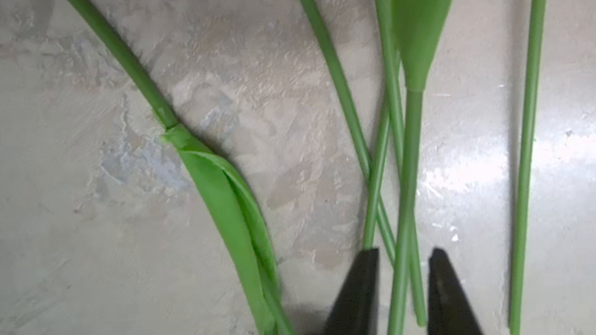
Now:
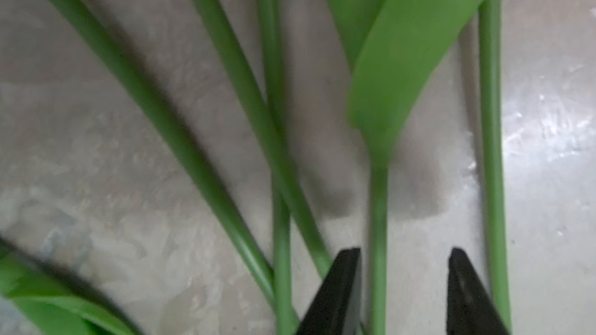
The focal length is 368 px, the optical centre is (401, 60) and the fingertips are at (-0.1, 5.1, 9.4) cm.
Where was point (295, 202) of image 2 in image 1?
[394, 98]
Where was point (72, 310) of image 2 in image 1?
[220, 166]
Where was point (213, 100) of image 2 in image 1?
[347, 18]
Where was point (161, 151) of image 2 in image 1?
[304, 52]
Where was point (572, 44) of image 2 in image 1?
out of view
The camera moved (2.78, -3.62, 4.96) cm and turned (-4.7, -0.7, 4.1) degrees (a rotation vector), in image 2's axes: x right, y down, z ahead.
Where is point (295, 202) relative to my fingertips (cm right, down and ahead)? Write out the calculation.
Match in image 1: (394, 98)
Lens distortion: small
Without the rotation = (394, 98) rotated by (4.7, 0.7, -4.1) degrees = (400, 68)
Disparity in y = 68 - 202 = -134 px
Pixels from centre = 68 - 60 = 8 px
Depth = (focal length · move down - pixels from centre · move ahead) / disparity = (368 · (-3.62) - 8 · 4.96) / (-134) = (-1332.16 - 39.68) / (-134) = -1371.84 / (-134) = 10.2 cm
Right of the camera ≈ -2.9 cm
Down from the camera ≈ 3.7 cm
From the fingertips = (right, down, depth) - fingertips = (-2.9, 3.7, 10.2) - (-0.1, 5.1, 9.4) = (-2.8, -1.4, 0.8) cm
If I closed now, would that point be between the fingertips? maybe
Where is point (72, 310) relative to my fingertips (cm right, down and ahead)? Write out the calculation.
Match in image 1: (220, 166)
Lens distortion: small
Without the rotation = (220, 166) rotated by (4.7, 0.7, -4.1) degrees = (236, 146)
Disparity in x = 236 - 72 = 164 px
Pixels from centre = 236 - 401 = -165 px
Depth = (focal length · move right - pixels from centre · move ahead) / disparity = (368 · 2.78 - (-165) · 4.96) / 164 = (1023.04 - (-818.4)) / 164 = 1841.44 / 164 = 11.2 cm
Right of the camera ≈ -10.0 cm
Down from the camera ≈ 7.2 cm
From the fingertips = (right, down, depth) - fingertips = (-10.0, 7.2, 11.2) - (-0.1, 5.1, 9.4) = (-9.9, 2.1, 1.8) cm
If I closed now, would that point be between the fingertips? no
